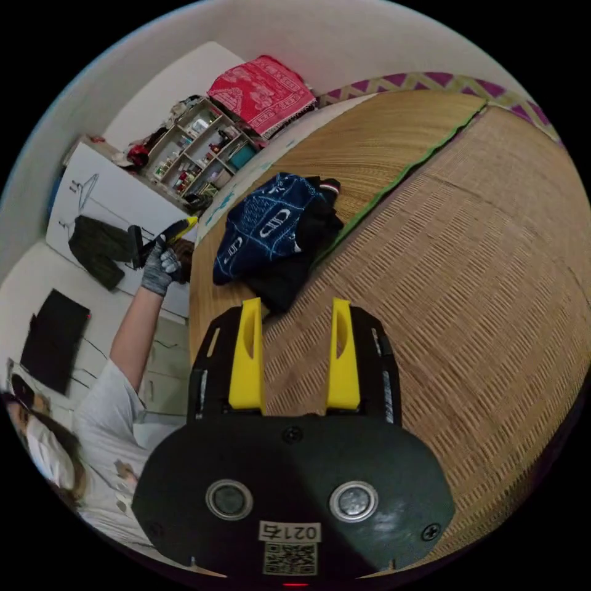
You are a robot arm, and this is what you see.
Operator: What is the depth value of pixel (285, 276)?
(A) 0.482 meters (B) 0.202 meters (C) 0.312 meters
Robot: C
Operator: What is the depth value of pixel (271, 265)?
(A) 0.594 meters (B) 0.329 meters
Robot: B
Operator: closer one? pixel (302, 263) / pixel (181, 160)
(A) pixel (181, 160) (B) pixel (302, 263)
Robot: B
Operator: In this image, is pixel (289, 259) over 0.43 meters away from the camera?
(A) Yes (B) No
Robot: B
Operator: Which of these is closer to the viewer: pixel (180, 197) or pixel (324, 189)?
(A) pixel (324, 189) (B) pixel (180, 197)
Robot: A
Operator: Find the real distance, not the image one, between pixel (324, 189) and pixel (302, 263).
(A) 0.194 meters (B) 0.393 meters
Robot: A
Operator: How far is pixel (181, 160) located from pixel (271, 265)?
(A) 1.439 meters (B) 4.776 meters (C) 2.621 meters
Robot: C
